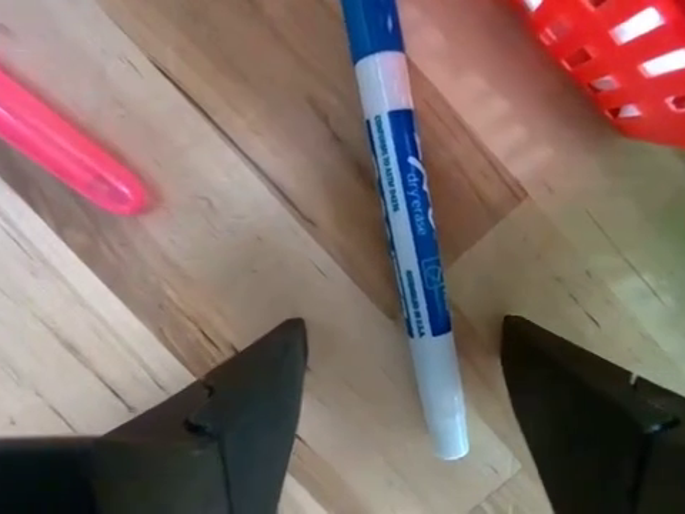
Relative to the camera, the spot at [87, 280] sits at a depth of 10 centimetres.
Relative to the camera, the spot at [513, 242] sits at a depth of 10 centimetres.
Relative to the camera, the spot at [594, 373] sits at a depth of 7 centimetres.
Relative to the camera, the spot at [406, 434] sits at a depth of 10 centimetres.
Relative to the camera, the spot at [517, 217] sits at a depth of 9 centimetres.
